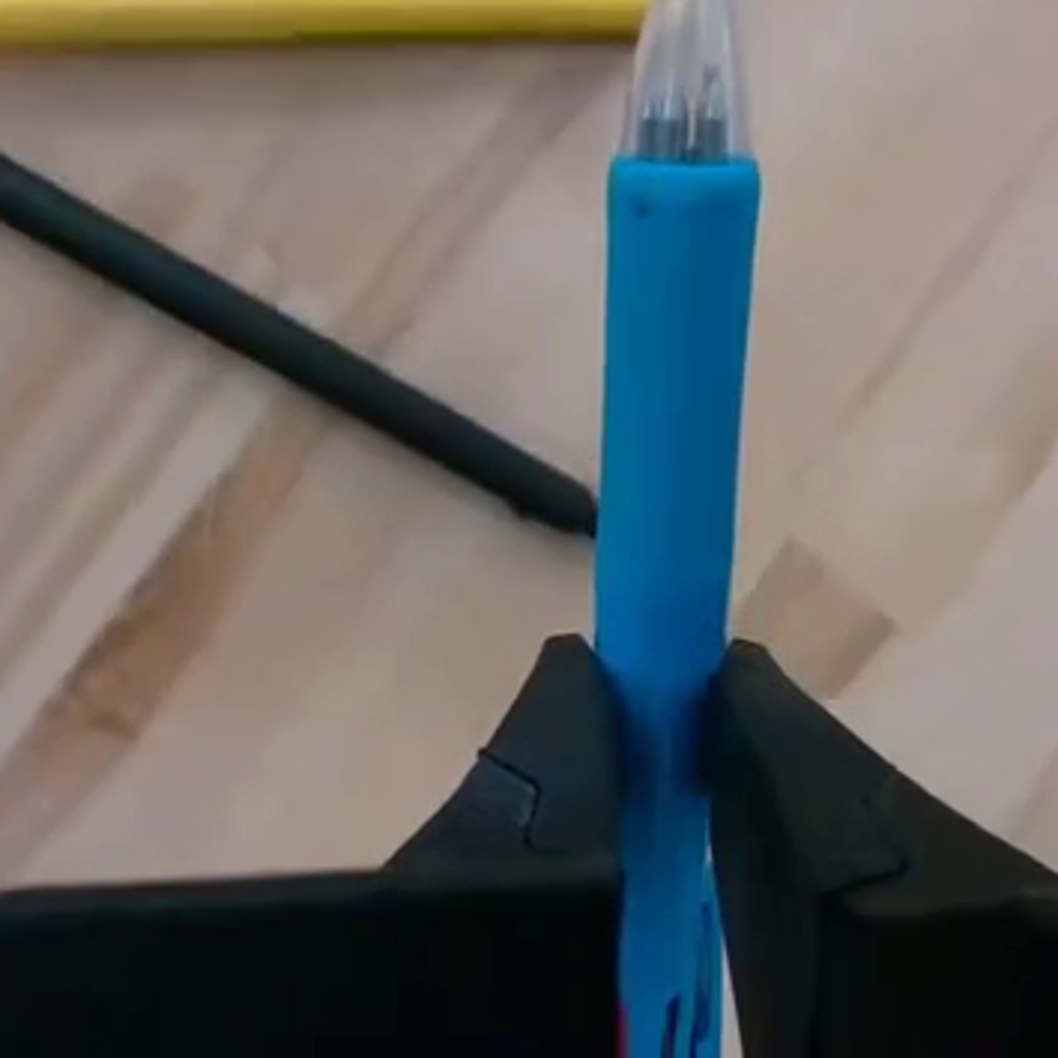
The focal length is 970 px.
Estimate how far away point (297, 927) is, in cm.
3.4
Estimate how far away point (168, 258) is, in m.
0.16
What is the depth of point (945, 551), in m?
0.21
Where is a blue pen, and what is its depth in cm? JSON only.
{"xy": [685, 177], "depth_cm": 8.0}
